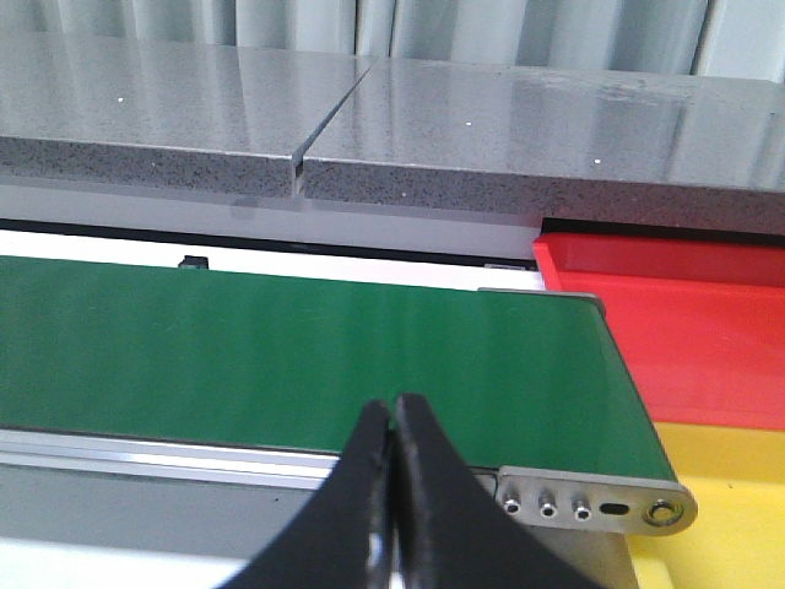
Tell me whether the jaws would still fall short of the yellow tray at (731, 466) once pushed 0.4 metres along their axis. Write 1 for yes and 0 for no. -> 0
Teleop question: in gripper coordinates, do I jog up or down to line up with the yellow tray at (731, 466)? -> down
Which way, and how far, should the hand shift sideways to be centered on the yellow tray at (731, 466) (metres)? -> 0.187 metres to the right
